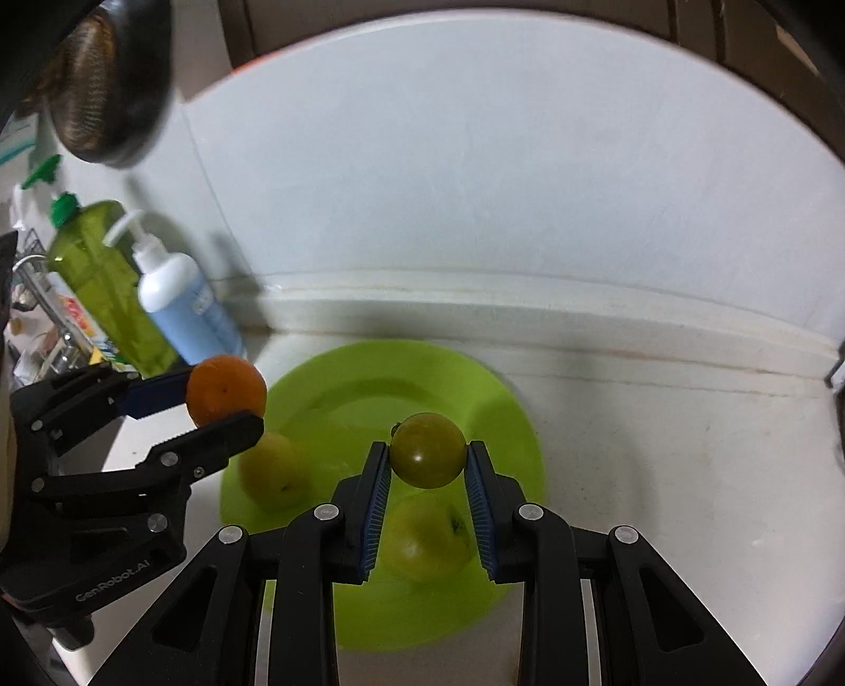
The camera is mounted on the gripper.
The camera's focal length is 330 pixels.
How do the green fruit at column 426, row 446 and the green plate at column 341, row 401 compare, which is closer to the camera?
the green fruit

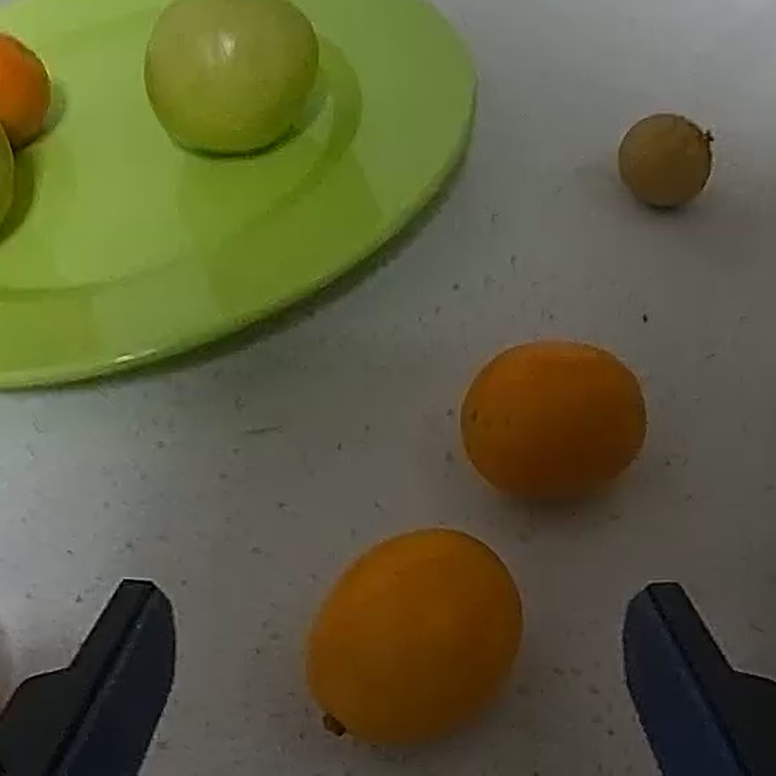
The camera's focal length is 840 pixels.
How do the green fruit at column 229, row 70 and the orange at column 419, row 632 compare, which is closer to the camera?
the orange

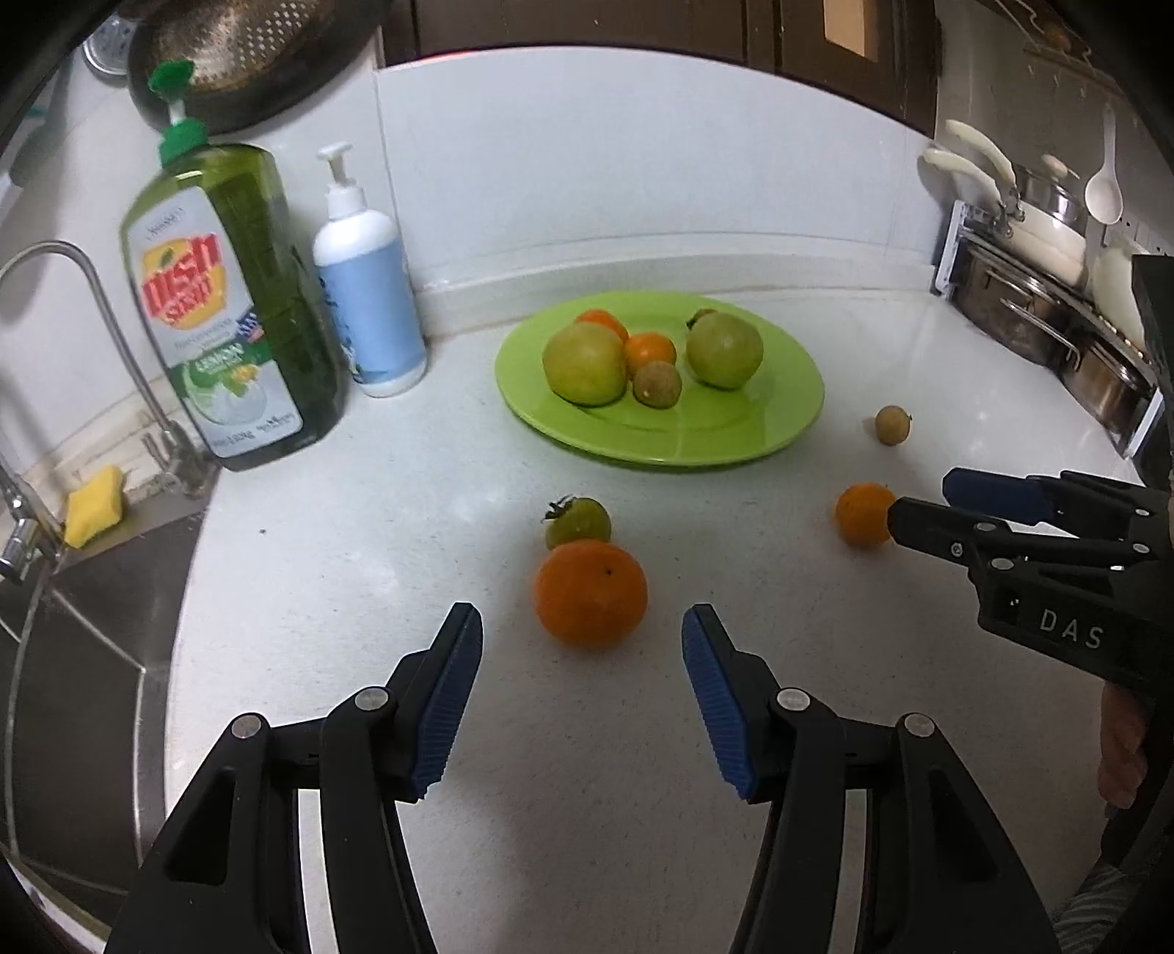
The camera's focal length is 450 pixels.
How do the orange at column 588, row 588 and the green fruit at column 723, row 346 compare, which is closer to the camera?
the orange

